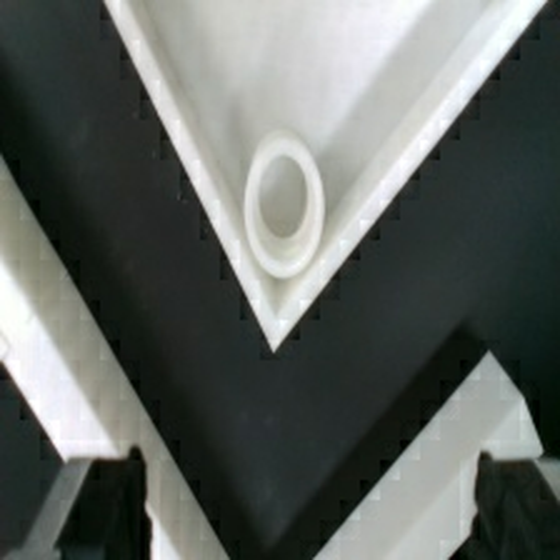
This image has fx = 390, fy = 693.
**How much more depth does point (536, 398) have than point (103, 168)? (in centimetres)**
Depth-wise, point (536, 398) exceeds point (103, 168) by 2.9 centimeters.

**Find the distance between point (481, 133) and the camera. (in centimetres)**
Seen from the camera, point (481, 133) lies at a depth of 18.7 centimeters.

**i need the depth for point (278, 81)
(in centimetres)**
Measured from the camera, point (278, 81) is 17.9 centimeters away.

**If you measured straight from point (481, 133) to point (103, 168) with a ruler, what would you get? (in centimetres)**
The real-world distance between point (481, 133) and point (103, 168) is approximately 17.6 centimeters.

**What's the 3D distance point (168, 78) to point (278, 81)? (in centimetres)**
The distance from point (168, 78) to point (278, 81) is 4.8 centimeters.

